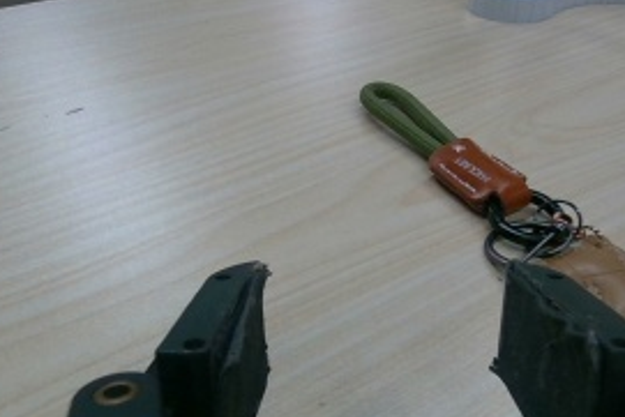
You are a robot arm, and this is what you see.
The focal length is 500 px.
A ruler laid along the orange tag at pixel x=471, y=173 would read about 4.1 cm.
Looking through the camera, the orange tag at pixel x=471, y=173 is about 18.7 cm away.
